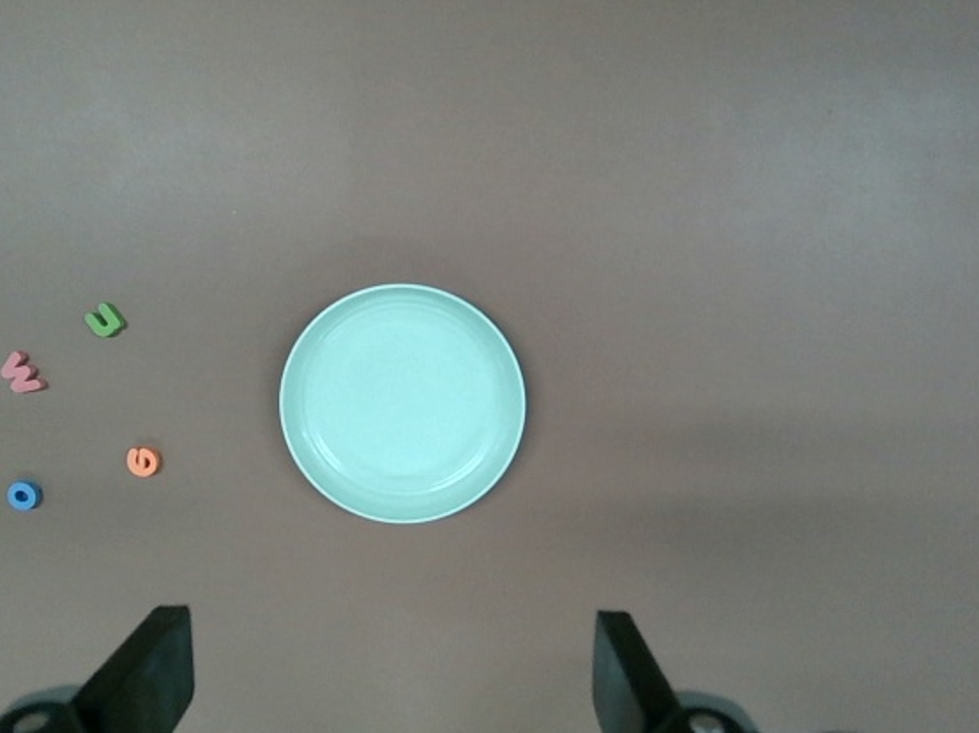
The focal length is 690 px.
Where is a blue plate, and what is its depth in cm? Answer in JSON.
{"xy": [402, 396], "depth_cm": 57.3}
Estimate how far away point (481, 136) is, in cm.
53.9
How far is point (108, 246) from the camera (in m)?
0.558
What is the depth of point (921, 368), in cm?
56.6
